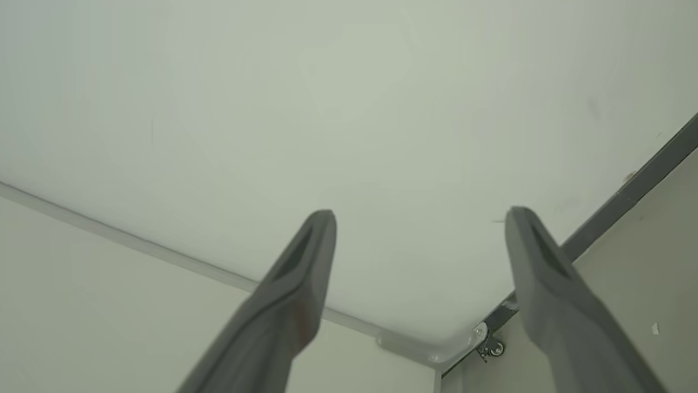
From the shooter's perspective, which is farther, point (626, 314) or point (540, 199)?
point (540, 199)

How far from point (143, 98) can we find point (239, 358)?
2.530ft

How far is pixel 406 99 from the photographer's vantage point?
26.16 inches

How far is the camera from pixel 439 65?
622mm

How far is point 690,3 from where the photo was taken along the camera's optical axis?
1.655ft

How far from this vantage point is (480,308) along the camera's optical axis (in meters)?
0.932

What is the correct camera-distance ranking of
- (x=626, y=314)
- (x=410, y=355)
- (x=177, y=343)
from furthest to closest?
(x=410, y=355) → (x=177, y=343) → (x=626, y=314)

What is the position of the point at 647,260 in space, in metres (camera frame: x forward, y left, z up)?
(0.626, -0.468, -0.101)

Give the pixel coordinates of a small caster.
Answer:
[491,348]

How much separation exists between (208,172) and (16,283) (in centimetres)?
40.7

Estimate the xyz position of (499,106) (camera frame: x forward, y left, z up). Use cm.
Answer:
(64.2, -22.9, 13.7)

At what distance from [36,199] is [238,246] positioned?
433mm

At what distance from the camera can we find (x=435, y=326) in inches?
39.27

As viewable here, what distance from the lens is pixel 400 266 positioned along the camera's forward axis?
35.21 inches

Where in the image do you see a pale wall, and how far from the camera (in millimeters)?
(276, 26), 632 millimeters

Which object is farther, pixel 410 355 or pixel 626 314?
pixel 410 355

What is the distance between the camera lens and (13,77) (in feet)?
2.528

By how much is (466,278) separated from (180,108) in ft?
2.053

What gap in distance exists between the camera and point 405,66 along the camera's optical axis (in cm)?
63.2
